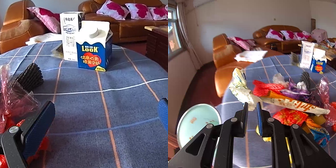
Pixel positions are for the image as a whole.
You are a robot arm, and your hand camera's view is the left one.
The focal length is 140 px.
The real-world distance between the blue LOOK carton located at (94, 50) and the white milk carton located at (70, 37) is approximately 8.1 cm.
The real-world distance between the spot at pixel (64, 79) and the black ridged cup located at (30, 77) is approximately 7.4 cm.
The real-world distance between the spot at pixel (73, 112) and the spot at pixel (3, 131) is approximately 11.4 cm.
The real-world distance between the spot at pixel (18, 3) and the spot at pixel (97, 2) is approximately 144.5 cm.
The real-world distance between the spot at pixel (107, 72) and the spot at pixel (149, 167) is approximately 22.1 cm.
